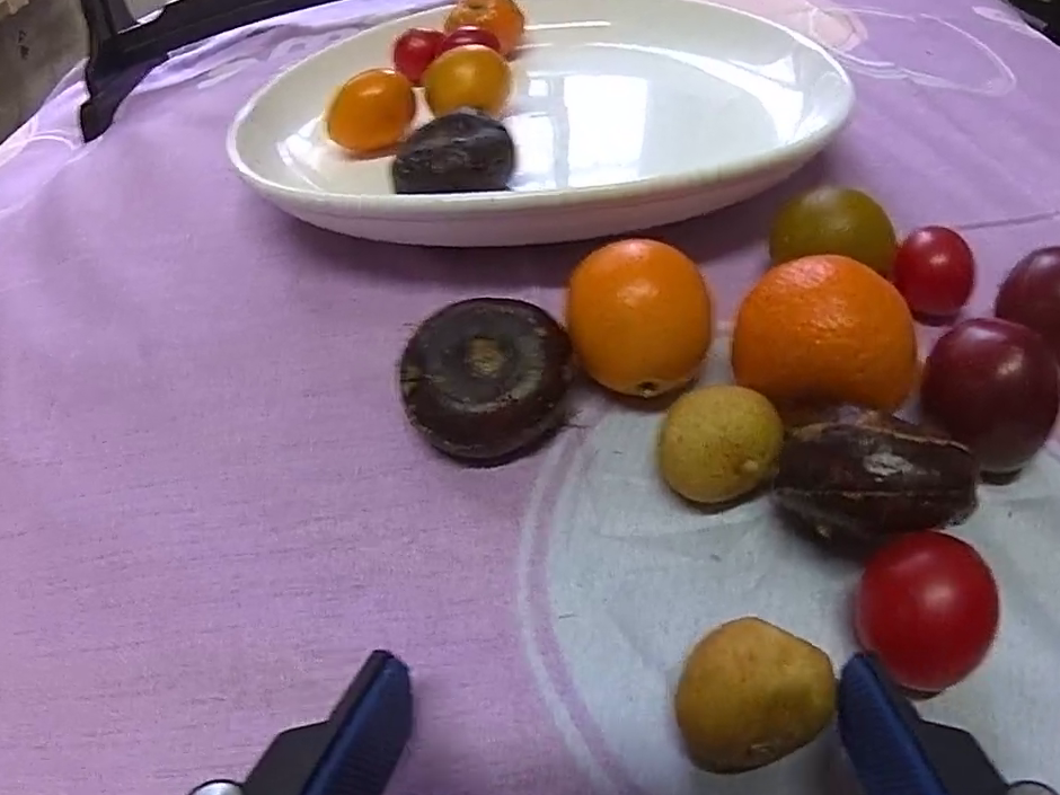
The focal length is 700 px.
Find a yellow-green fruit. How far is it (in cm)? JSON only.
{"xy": [759, 691], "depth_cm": 10.8}
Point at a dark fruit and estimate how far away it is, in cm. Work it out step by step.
Pixel: (491, 365)
Edges: (399, 381), (573, 381)
Size in the image = 573 − 399 = 174 px
Real size ≈ 4.2 cm
Depth = focal length × real size ÷ size in the image = 700 × 4.2 ÷ 174 = 16.9 cm
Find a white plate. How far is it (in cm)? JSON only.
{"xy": [653, 112], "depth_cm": 26.9}
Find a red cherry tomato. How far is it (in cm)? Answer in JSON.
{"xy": [928, 600], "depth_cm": 11.6}
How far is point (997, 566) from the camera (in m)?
0.147
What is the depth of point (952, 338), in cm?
15.5
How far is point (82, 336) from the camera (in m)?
0.191
